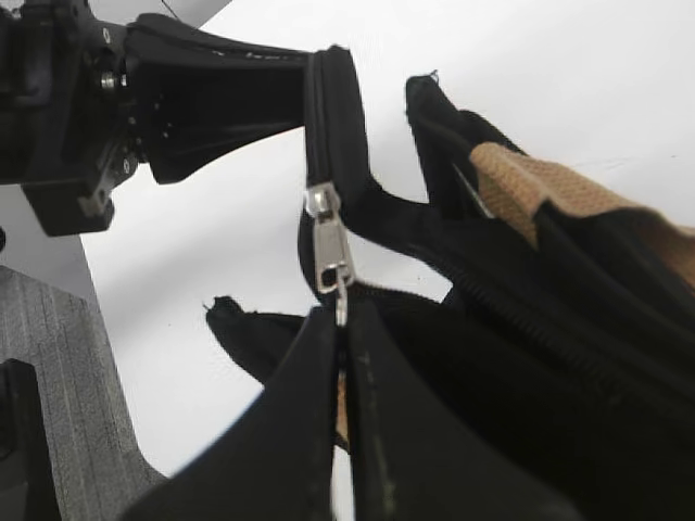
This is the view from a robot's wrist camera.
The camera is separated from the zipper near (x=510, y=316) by 124 millimetres.
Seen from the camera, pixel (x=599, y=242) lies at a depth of 145 millimetres.
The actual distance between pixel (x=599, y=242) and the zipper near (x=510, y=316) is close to 41 millimetres.
